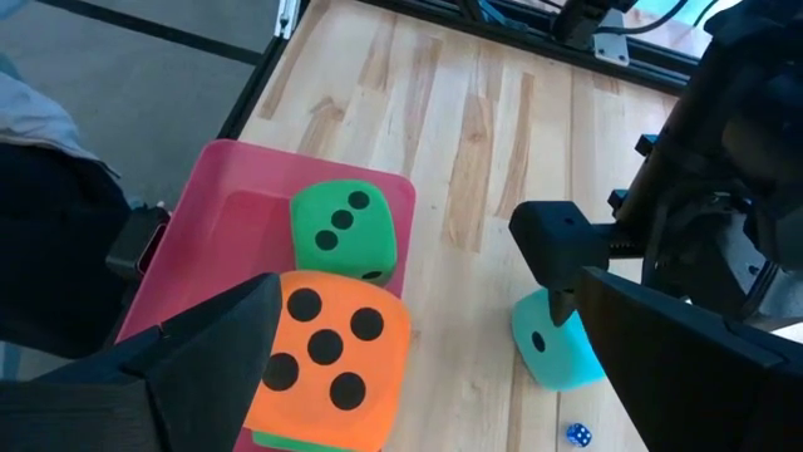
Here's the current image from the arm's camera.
**Give the vertical distance between the gripper's pointing direction and the orange die @ <334, 358> in the hand-mounted camera view. Round it.**
Down: 7 cm.

**L/R offset to the orange die @ <334, 358> from the tips? Round it.**
Left: 4 cm.

**Determine if the end effector, advanced 10 cm along its pointing direction, would still be short of the orange die @ <334, 358>.**
No.

